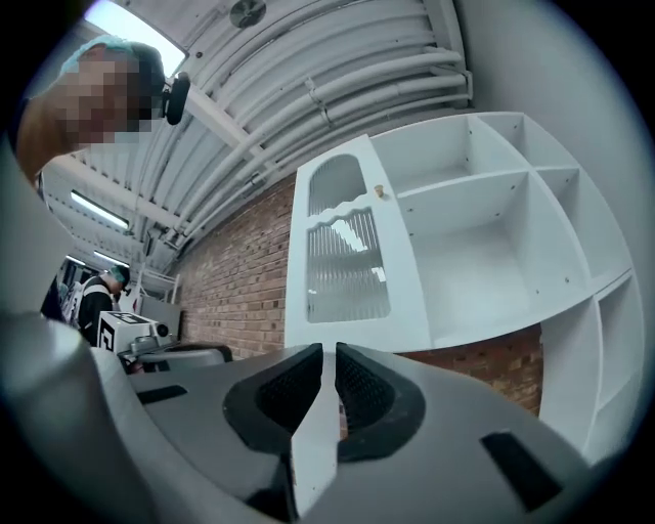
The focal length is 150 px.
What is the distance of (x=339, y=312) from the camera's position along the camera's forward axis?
1.035 ft

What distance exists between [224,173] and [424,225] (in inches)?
60.45

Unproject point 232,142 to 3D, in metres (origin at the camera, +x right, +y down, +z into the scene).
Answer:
(-0.816, -1.053, 0.997)

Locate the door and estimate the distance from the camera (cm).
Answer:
(348,256), 34.5 cm

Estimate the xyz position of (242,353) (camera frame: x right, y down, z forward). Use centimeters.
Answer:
(-53.9, 55.3, 82.2)

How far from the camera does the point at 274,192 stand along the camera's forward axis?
4.086 ft

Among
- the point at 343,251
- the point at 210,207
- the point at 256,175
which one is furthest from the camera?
the point at 210,207

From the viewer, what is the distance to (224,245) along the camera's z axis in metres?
1.399

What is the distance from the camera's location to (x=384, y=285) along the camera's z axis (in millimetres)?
282

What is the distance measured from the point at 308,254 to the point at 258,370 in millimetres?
337

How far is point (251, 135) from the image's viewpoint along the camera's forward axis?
0.858 m

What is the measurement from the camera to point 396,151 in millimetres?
490

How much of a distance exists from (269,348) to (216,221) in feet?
5.850

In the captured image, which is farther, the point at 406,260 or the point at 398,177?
the point at 398,177

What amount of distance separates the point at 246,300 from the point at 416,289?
100.7 centimetres

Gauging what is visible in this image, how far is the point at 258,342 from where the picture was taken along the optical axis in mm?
787

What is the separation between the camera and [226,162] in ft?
3.284

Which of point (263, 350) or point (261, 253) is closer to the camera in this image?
point (263, 350)
